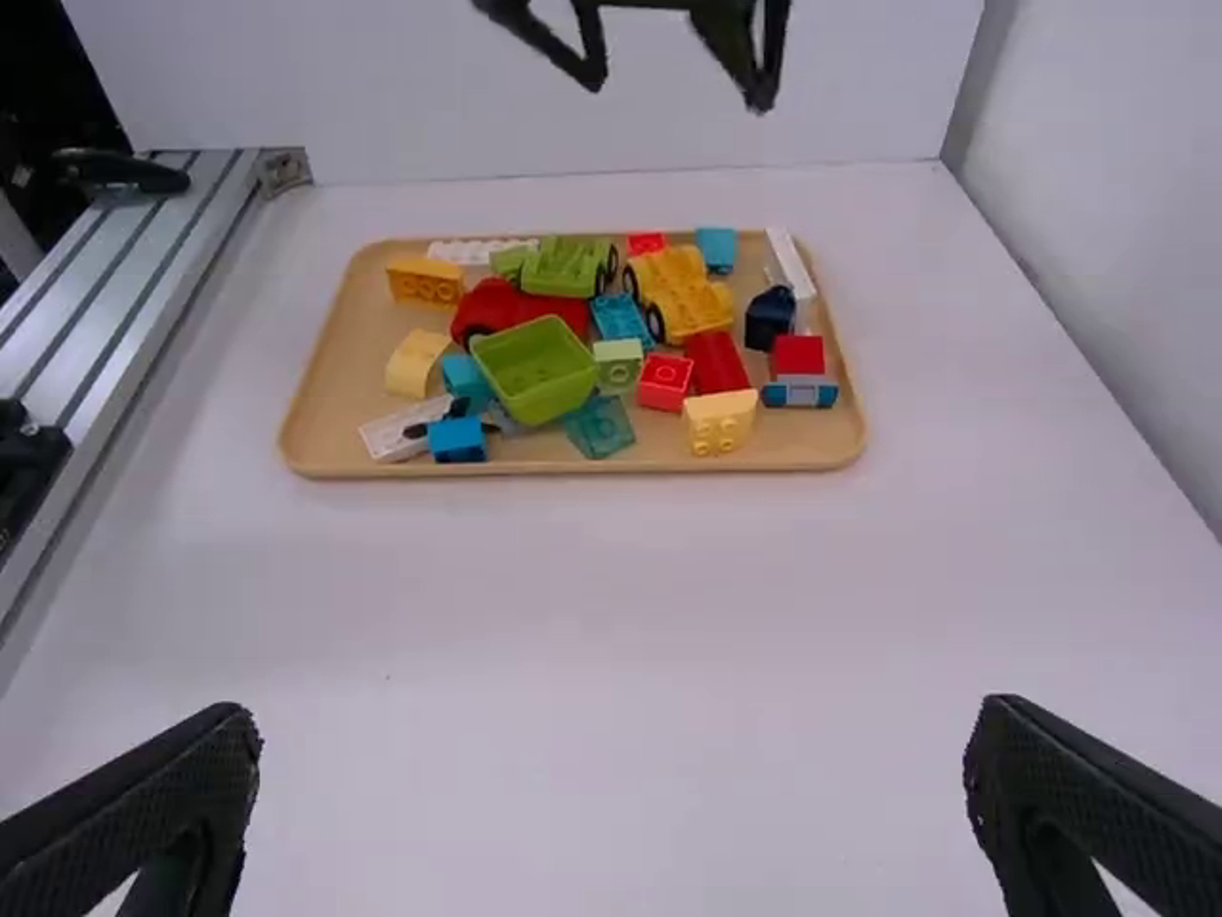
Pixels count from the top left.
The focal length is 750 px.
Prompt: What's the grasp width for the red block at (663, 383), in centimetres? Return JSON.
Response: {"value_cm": 3.2}

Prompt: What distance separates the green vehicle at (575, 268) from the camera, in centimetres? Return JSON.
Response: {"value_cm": 55.9}

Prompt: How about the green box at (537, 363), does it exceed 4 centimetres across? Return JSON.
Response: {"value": true}

